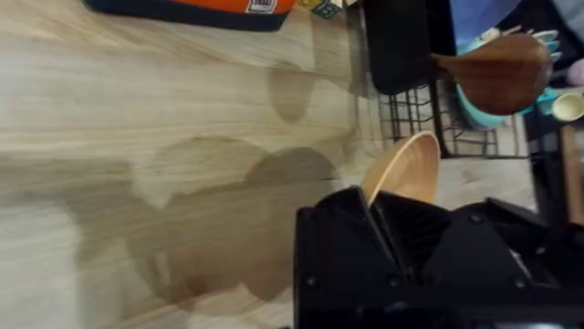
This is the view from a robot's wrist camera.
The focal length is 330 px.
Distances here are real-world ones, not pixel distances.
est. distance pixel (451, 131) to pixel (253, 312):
0.508 m.
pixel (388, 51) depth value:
0.424 m.
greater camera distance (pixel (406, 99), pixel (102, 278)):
Pixel (406, 99).
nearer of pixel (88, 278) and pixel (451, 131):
Pixel (88, 278).
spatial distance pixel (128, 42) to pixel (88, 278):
0.202 m.
